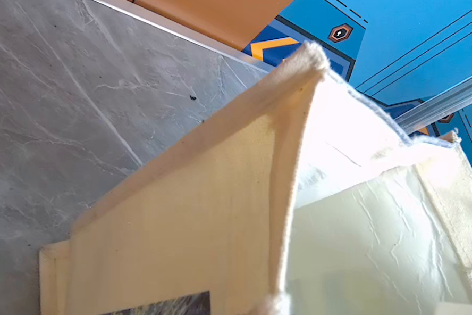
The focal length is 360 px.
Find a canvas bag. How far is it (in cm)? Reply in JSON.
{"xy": [388, 222], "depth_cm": 24.2}
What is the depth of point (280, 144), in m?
0.115
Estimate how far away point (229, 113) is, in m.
0.141
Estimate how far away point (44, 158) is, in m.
0.325
